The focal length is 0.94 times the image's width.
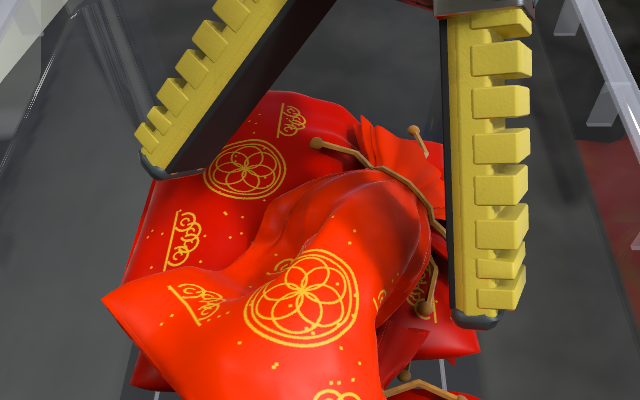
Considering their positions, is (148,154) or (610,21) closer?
(148,154)

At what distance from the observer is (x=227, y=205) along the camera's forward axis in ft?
0.833

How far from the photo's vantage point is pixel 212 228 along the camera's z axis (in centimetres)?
24.8

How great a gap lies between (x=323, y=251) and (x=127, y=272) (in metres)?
0.092

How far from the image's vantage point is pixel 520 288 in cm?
18.2

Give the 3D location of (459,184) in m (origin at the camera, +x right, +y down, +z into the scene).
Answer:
(0.040, -0.004, 0.172)

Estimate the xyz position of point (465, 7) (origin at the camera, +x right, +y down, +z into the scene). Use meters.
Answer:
(0.039, -0.051, 0.161)

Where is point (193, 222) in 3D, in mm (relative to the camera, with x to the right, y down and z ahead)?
(-52, 9, 251)

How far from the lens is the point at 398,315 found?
0.253 meters

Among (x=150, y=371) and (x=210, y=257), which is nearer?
(x=210, y=257)

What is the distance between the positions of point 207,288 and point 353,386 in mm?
64

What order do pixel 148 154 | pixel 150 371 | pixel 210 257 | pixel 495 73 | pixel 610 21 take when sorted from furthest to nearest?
pixel 610 21
pixel 150 371
pixel 210 257
pixel 148 154
pixel 495 73

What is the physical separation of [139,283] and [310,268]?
0.205 ft

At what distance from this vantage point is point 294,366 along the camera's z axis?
6.84 inches

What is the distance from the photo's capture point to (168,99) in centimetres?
20.7

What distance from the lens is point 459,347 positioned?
25.2cm

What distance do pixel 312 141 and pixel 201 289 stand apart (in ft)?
0.300

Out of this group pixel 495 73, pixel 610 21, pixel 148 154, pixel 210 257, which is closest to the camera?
pixel 495 73

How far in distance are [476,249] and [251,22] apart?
0.098m

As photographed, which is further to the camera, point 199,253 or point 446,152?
point 199,253

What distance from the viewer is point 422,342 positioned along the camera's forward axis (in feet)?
0.796

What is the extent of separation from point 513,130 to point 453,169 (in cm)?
2.1

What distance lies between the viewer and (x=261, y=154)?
10.84 inches
